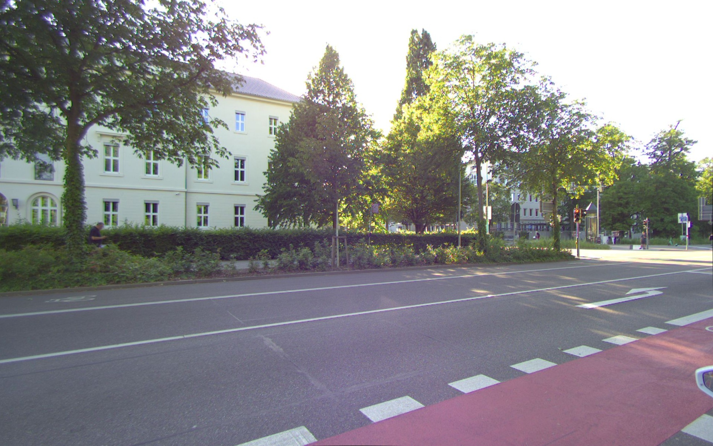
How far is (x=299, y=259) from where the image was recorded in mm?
14067

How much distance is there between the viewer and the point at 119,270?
10.6 meters

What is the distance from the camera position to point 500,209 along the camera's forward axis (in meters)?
62.5

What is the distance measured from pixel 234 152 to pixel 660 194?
57.9 meters

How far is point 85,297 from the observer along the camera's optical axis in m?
8.16

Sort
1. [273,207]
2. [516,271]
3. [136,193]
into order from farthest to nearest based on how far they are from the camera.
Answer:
[136,193] > [273,207] > [516,271]

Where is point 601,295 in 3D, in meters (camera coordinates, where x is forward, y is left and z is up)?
(8.25, -5.46, -1.51)

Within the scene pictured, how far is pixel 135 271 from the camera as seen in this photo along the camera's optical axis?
10.8m

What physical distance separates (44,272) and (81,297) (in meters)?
2.60

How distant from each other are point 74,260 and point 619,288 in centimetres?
1461

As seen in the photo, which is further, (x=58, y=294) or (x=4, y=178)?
(x=4, y=178)

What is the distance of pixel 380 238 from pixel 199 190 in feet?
57.4

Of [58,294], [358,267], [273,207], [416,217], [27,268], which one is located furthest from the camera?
[416,217]

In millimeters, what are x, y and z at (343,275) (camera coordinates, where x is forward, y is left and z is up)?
(12275, 518, -1610)

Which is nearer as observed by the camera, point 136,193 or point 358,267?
point 358,267

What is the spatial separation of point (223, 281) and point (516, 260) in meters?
15.0

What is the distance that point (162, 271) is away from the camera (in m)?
11.2

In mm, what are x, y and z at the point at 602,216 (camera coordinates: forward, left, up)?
(56405, -37500, 1354)

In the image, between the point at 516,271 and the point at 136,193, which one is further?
the point at 136,193

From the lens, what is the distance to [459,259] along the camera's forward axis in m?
17.6

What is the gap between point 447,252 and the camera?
18998 millimetres

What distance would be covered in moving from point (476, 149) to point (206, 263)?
1401 centimetres

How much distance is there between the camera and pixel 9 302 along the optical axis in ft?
24.8
